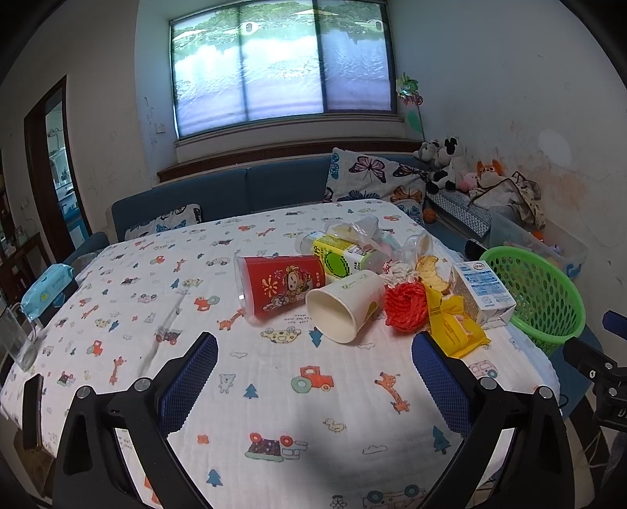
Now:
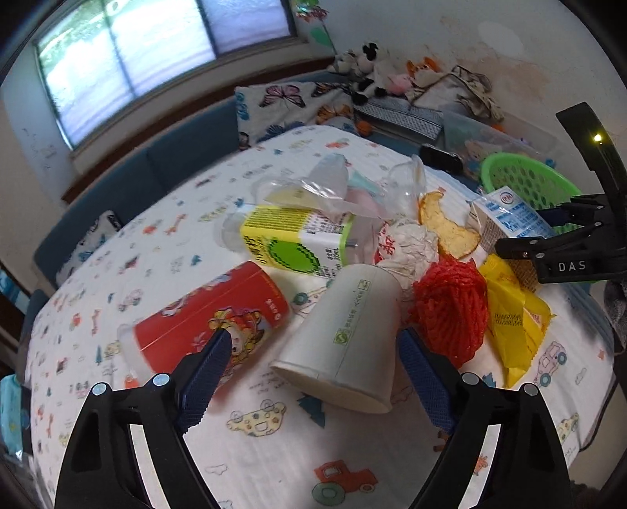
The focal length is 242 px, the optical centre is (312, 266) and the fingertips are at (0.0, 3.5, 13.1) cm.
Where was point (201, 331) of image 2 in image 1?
[280, 269]
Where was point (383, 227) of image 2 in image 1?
[388, 261]
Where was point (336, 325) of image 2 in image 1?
[344, 283]
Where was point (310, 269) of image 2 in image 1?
[343, 275]
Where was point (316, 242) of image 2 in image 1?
[351, 257]
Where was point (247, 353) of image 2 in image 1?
[295, 294]
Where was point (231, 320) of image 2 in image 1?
[296, 272]
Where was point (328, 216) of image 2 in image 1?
[361, 247]
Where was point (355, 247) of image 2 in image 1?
[368, 264]
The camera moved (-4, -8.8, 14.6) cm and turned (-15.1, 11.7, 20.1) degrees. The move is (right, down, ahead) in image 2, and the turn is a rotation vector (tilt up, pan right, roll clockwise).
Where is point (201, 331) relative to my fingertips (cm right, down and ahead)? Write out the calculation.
Same point in image 1: (280, 269)
Lens distortion: large, but it has little effect on this depth
With the camera's turn undone = (280, 269) rotated by (15.1, -11.7, -20.1) degrees = (218, 225)
Parallax in y = 225 - 331 = -106 px
Pixels from centre = 225 - 266 = -41 px
Depth = (focal length × move down - pixels from centre × move ahead) / parallax = (242 × (-8.8) - (-41) × 14.6) / (-106) = (-2129.6 - (-598.6)) / (-106) = -1531 / (-106) = 14.4 cm
Right of the camera ≈ -7.4 cm
Down from the camera ≈ 4.3 cm
Offset = (right, down, depth) - fingertips = (-7.4, 4.3, 14.4) - (0.0, 3.5, 13.1) = (-7.4, 0.8, 1.3) cm
Between the fingers? no
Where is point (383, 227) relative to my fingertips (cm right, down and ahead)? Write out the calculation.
Same point in image 1: (388, 261)
Lens distortion: small
With the camera's turn undone = (388, 261) rotated by (15.1, -11.7, -20.1) degrees = (322, 180)
Parallax in x = 322 - 383 = -61 px
Pixels from centre = 322 - 312 = 10 px
Depth = (focal length × move right - pixels from centre × move ahead) / parallax = (242 × (-4) - 10 × 14.6) / (-61) = (-968 - 146) / (-61) = -1114 / (-61) = 18.3 cm
Right of the camera ≈ 5.5 cm
Down from the camera ≈ -3.0 cm
Offset = (right, down, depth) - fingertips = (5.5, -3.0, 18.3) - (0.0, 3.5, 13.1) = (5.5, -6.5, 5.2) cm
Between the fingers? no
